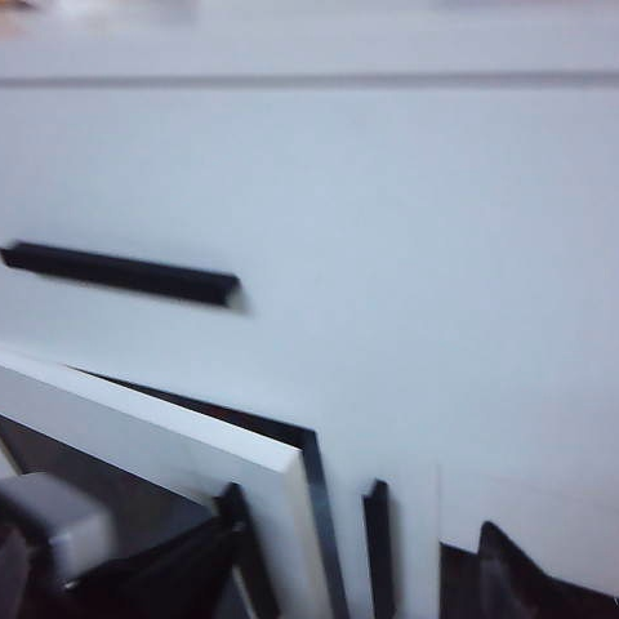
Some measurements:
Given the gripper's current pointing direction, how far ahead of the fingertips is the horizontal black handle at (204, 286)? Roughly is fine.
Approx. 0.17 m.
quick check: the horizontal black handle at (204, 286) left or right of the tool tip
Left.
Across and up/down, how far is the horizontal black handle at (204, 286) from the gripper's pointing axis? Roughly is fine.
Left 0.04 m, then down 0.05 m.
